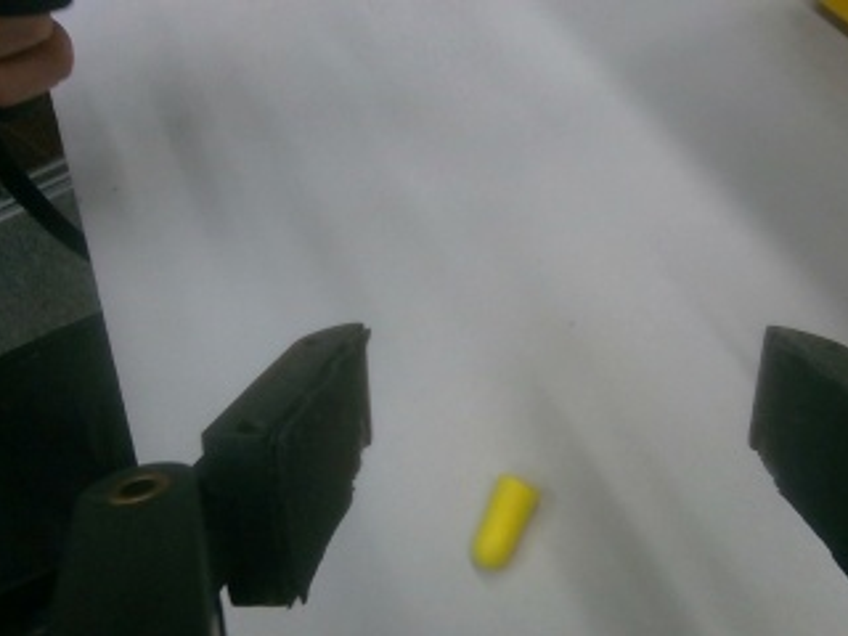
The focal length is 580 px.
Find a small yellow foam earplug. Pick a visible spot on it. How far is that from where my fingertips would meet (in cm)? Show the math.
Where the fingertips would meet: at (553, 351), depth ≈ 11.2 cm
Small yellow foam earplug: at (504, 520), depth ≈ 15.4 cm
Ahead = object depth − fingertip depth = 15.4 − 11.2 = 4.2 cm
Right of the fingertips ≈ -1.0 cm
Down from the fingertips ≈ 4.8 cm
Straight-line distance = √(ahead² + right² + down²) = √(4.2² + (-1.0)² + 4.8²) = 6.5 cm
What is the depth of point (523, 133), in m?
0.23
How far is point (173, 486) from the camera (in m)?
0.06
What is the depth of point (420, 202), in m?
0.21
